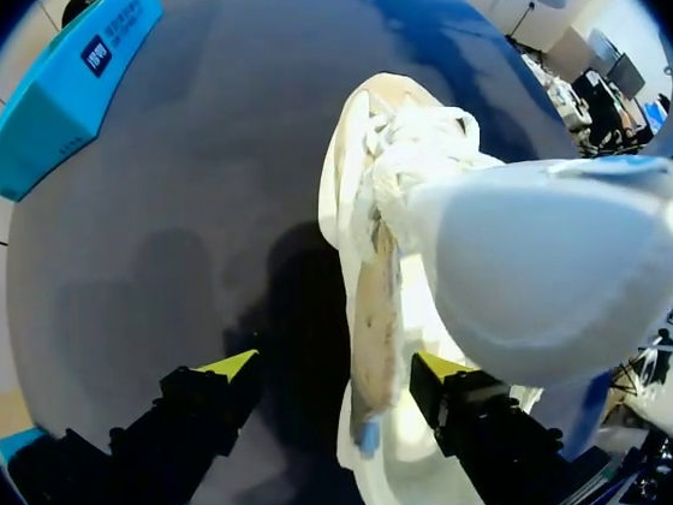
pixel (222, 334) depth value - 158 mm
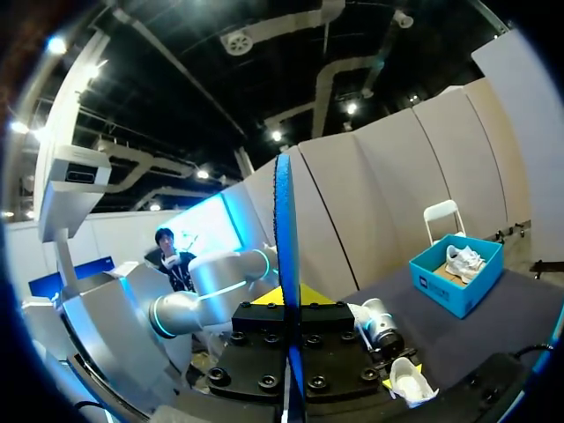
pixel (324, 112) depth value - 4602 mm
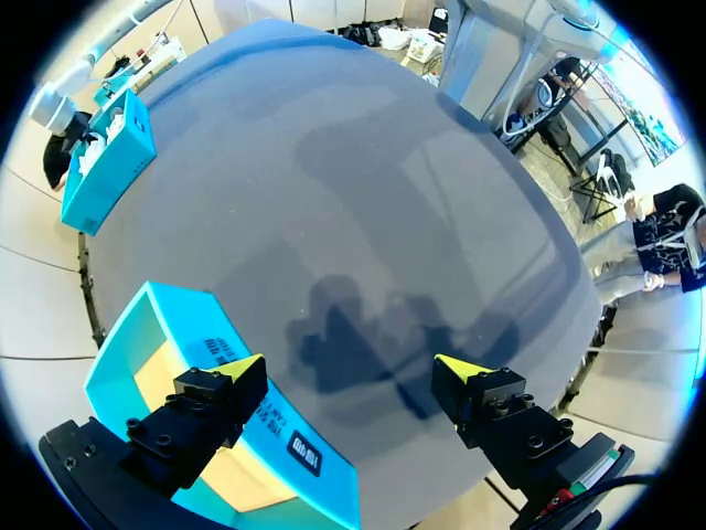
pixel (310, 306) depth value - 320 mm
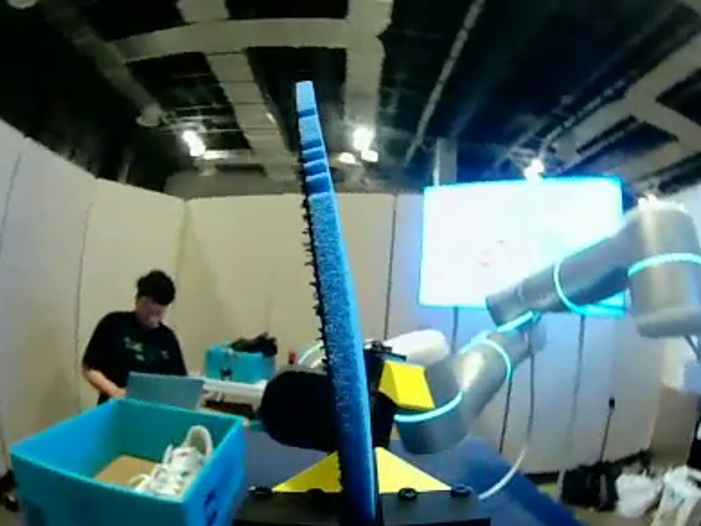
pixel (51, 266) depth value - 1788 mm
